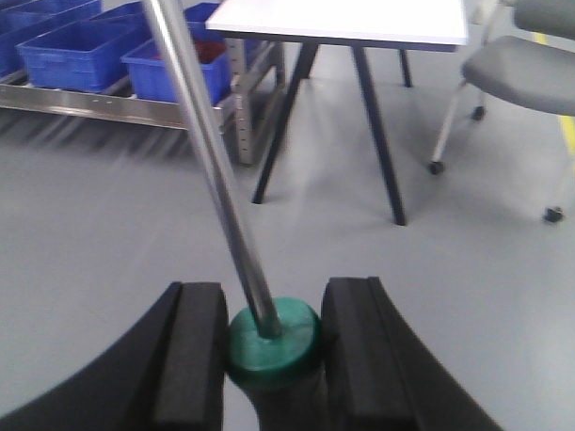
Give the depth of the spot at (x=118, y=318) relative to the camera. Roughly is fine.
56 in

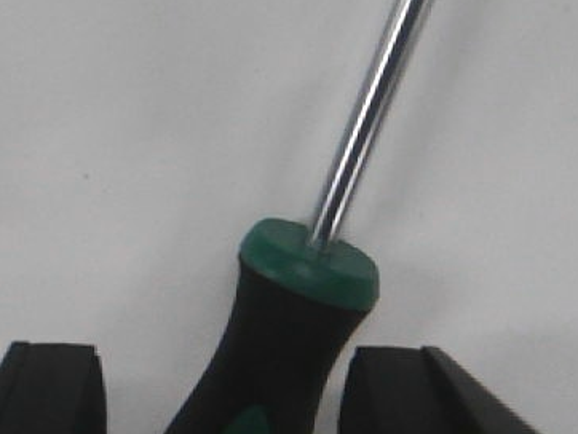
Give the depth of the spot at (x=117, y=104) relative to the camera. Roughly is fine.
6 in

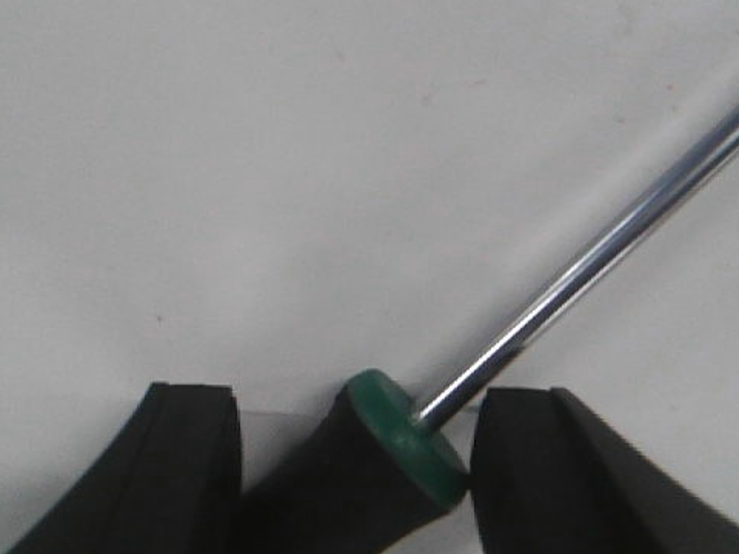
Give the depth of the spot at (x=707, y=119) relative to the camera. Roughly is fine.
5 in

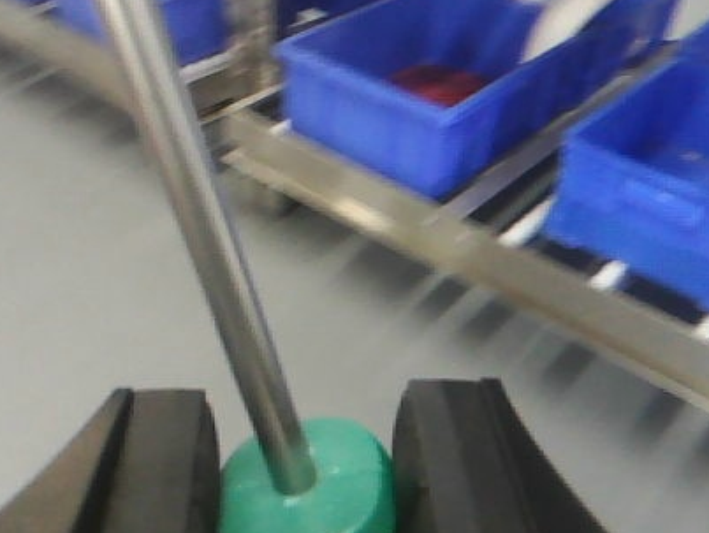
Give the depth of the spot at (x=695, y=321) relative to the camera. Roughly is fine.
48 in

